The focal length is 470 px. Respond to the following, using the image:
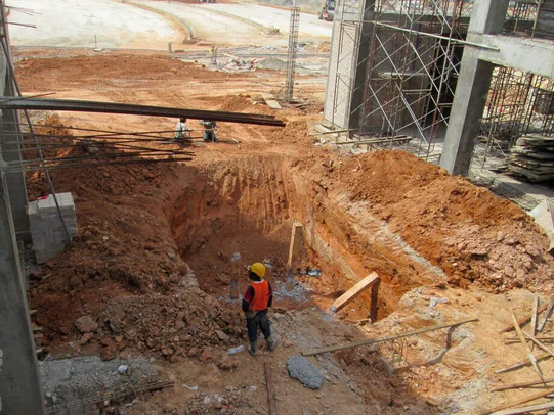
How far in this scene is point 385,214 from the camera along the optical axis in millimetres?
11056

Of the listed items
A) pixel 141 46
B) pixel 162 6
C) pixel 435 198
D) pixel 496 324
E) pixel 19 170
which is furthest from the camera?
pixel 162 6

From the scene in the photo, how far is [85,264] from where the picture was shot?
8353 millimetres

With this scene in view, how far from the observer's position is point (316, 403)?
6.62m

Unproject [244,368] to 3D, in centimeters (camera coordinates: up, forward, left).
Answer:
(-241, 707, 49)

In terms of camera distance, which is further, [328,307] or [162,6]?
[162,6]

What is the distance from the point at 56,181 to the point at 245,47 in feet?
86.8

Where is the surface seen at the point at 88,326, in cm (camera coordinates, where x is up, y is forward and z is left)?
(-181, 722, 285)

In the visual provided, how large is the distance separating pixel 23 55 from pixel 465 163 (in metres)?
25.6

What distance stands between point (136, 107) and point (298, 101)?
16.7 meters

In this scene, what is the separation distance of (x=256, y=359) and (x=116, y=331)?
7.11 ft

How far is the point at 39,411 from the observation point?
5761 millimetres

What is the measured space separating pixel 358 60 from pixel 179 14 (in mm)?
33880

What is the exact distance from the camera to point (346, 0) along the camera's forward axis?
15.8 metres

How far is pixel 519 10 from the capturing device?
45.6ft

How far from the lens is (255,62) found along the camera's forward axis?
1159 inches

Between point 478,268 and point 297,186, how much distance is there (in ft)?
19.4

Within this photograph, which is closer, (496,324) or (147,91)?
(496,324)

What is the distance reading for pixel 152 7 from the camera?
45.4 m

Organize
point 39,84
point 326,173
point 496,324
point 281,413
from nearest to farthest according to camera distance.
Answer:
1. point 281,413
2. point 496,324
3. point 326,173
4. point 39,84

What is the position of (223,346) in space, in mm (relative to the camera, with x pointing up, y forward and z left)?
(-2189, 7469, 838)

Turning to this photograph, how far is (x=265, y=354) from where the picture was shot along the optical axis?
7.44m

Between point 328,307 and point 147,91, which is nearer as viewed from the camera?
point 328,307
